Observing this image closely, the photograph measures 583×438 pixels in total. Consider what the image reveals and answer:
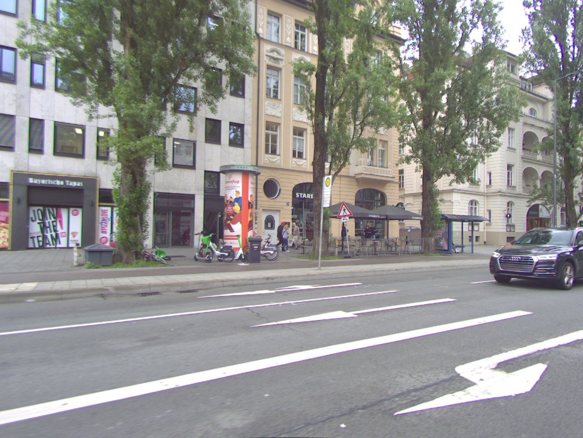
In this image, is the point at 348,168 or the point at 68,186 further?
the point at 348,168

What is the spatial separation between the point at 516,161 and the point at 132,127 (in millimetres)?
41323

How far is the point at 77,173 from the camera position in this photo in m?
19.7

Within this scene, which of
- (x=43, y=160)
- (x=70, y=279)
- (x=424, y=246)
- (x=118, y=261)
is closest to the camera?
(x=70, y=279)

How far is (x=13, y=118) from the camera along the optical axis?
60.2 ft

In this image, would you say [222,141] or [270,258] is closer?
[270,258]

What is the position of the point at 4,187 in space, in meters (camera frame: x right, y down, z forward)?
(-14.49, -1.52, 18.15)

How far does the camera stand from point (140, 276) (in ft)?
33.1

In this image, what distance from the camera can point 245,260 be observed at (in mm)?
14906

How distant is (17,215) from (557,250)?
2291 centimetres

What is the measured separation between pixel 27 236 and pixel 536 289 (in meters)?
22.4

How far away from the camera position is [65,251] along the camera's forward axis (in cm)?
1647

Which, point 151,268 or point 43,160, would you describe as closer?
point 151,268

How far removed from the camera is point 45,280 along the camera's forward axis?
9041 mm

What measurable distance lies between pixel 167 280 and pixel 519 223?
42.6 m

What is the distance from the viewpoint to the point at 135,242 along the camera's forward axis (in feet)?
46.2

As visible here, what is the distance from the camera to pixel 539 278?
1109 cm

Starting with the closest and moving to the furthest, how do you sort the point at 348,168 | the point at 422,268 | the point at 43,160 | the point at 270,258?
the point at 422,268 → the point at 270,258 → the point at 43,160 → the point at 348,168

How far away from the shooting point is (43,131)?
1905 cm

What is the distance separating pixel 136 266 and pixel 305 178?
17.0 meters

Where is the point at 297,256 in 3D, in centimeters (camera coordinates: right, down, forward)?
(30, 171, 1686)

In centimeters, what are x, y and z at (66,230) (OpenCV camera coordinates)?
(-1243, 64, 1986)

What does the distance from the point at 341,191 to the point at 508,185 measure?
22426 mm
